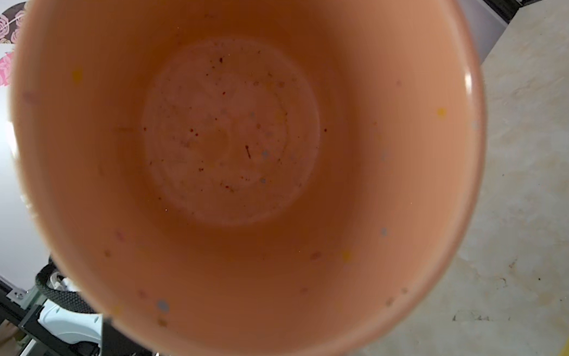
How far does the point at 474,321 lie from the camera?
452 millimetres

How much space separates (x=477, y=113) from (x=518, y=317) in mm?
432

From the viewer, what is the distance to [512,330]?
0.412 m

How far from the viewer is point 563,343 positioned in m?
0.367

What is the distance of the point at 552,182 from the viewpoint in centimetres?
46.1

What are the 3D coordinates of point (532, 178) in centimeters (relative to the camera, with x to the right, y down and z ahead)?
(30.9, -0.4, 48.5)

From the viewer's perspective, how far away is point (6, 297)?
65.5 cm

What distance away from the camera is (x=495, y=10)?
2.529ft

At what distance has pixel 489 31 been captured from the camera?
78.7 cm

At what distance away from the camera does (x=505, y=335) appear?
1.359ft

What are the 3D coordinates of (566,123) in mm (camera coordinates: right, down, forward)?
(356, -69, 486)

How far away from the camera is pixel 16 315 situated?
0.654 m

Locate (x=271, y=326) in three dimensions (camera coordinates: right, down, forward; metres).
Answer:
(-0.003, 0.024, 0.069)
